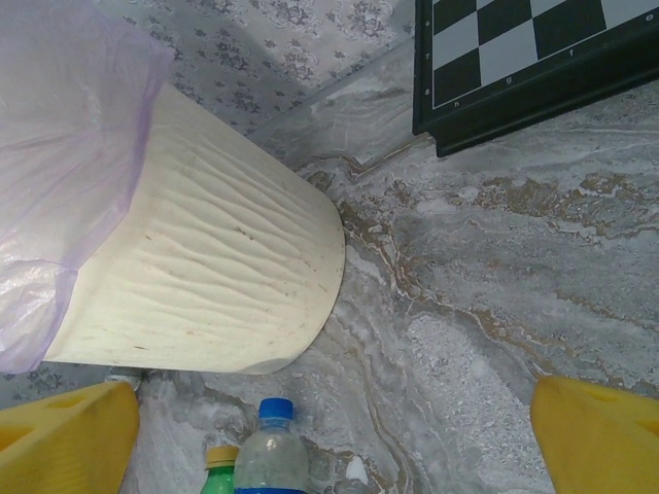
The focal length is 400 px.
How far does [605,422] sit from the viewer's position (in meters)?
0.070

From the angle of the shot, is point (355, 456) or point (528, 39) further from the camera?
point (355, 456)

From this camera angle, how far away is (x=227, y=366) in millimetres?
362

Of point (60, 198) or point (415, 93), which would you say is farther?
point (415, 93)

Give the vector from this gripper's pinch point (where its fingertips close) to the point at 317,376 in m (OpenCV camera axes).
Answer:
(-0.013, 0.083, 0.276)

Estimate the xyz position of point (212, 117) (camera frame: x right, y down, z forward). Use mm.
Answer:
(-96, -106, 326)

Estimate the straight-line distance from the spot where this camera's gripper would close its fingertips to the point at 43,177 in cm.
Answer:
19.5

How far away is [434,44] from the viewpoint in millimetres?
347

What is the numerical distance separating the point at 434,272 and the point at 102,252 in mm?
232

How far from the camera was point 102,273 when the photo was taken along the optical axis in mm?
231

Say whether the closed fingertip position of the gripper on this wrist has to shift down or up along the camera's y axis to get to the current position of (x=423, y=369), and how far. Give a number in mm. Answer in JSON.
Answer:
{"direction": "down", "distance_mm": 56}

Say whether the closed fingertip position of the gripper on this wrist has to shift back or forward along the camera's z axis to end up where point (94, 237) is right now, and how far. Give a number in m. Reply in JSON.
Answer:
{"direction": "forward", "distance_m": 0.124}

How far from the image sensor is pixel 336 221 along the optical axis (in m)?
0.405

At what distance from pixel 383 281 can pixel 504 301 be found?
0.350 ft

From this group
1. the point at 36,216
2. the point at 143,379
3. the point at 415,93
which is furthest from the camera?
the point at 143,379

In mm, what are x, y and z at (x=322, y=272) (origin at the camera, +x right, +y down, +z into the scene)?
(-7, 23, 368)

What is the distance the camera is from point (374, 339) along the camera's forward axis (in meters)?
0.339

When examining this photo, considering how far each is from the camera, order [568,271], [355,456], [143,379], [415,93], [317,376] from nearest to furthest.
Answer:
[568,271] → [355,456] → [415,93] → [317,376] → [143,379]

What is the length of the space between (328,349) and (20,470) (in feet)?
1.045

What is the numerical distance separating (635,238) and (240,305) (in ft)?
0.872

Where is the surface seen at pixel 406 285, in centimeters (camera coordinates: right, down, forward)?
(6.3, 3.2, 33.5)

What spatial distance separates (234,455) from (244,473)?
5.7 centimetres

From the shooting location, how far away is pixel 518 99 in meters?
0.285

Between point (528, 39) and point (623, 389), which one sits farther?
point (528, 39)

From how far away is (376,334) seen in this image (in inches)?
13.34

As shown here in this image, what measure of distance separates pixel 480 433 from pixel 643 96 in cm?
24.1

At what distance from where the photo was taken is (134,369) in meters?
0.600
